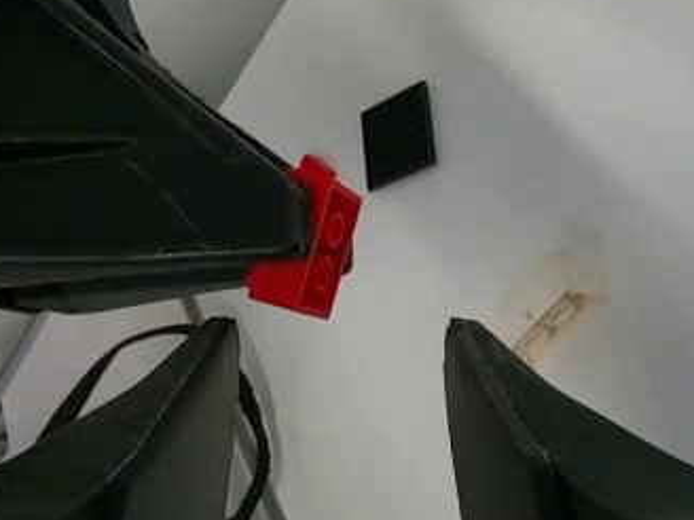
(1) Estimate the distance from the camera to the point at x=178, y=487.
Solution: approximately 9.6 centimeters
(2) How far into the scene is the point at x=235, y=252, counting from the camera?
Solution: approximately 14.0 centimeters
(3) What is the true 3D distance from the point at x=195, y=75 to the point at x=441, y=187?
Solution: approximately 31.0 centimeters
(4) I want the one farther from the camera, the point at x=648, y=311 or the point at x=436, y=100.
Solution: the point at x=436, y=100
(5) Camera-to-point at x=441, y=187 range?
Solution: approximately 42.1 centimeters
